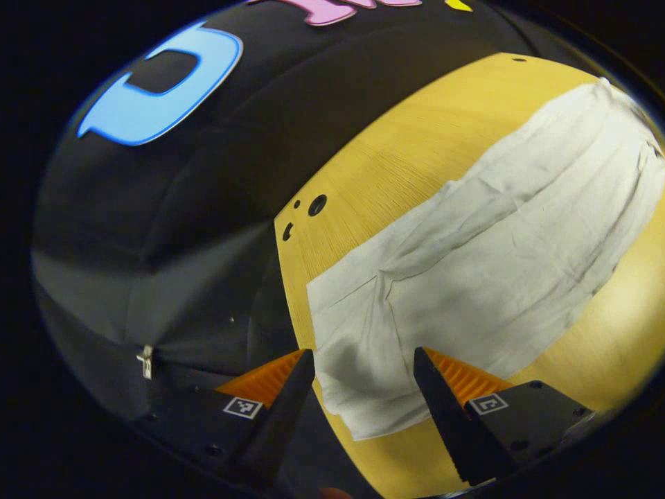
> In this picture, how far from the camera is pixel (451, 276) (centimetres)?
approx. 19.0 cm
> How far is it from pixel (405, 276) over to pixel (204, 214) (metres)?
approx. 0.472 m
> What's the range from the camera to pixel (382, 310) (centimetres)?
approx. 23.0 cm
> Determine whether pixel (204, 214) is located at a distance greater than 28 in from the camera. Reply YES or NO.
NO
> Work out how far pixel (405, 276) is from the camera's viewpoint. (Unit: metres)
approx. 0.228 m
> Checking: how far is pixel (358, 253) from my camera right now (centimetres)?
approx. 29.8 cm
